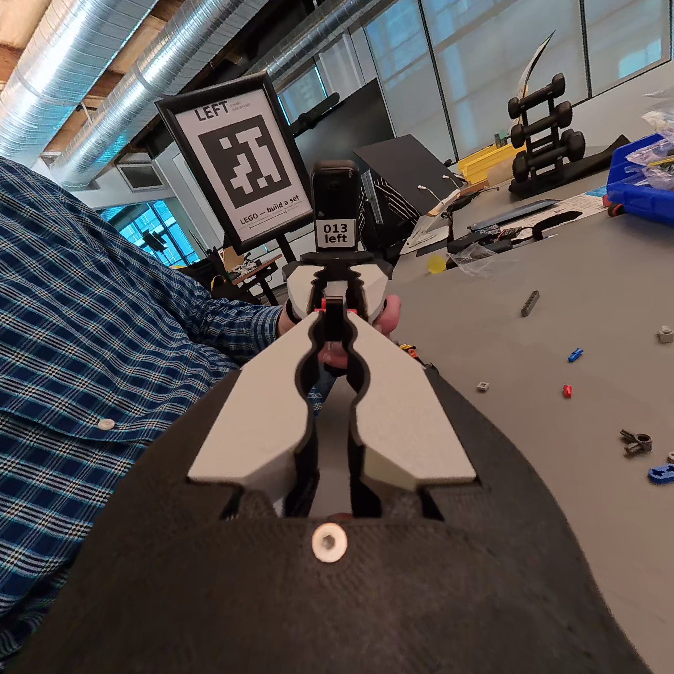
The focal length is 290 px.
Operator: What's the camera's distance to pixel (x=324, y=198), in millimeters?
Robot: ~277 millimeters.
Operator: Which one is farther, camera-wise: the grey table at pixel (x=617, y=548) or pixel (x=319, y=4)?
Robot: Pixel (x=319, y=4).
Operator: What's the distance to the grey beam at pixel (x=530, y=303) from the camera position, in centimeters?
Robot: ~37 centimeters.
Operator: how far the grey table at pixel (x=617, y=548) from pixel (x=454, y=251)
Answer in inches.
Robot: ~28 inches.
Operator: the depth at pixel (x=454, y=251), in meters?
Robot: ~0.77 meters.
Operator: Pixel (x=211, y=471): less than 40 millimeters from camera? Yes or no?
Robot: No.
